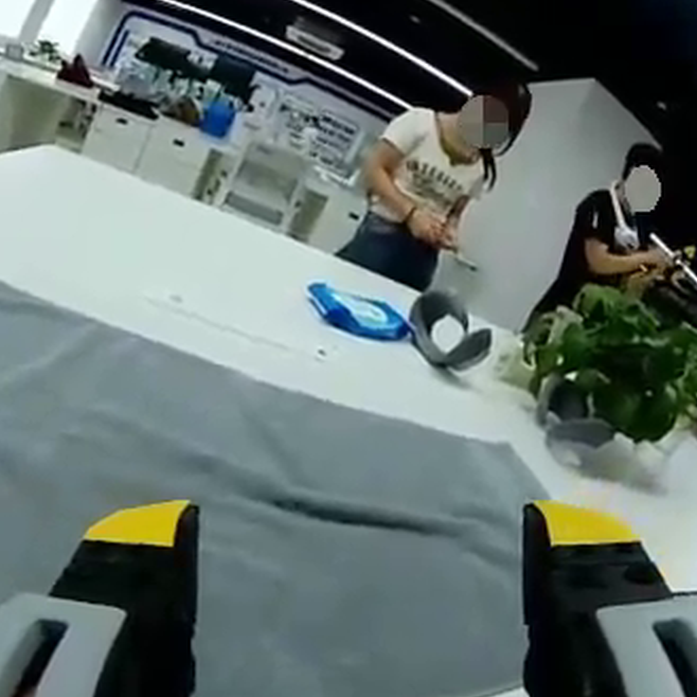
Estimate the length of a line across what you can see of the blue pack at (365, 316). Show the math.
Actual size ≈ 17.9 cm
Opposite edges: (310, 300), (408, 330)
Size in pixels = √((408 − 310)² + (330 − 300)²) = 102 px
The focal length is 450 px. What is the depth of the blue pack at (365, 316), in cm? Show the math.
Depth = focal length × actual size ÷ size in pixels = 450 × 17.9 ÷ 102 = 79.0 cm
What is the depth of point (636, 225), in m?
1.643
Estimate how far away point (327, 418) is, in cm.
45.1
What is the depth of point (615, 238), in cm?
157.7
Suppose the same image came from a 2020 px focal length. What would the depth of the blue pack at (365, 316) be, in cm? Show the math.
Depth = focal length × actual size ÷ size in pixels = 2020 × 17.9 ÷ 102 = 354.5 cm
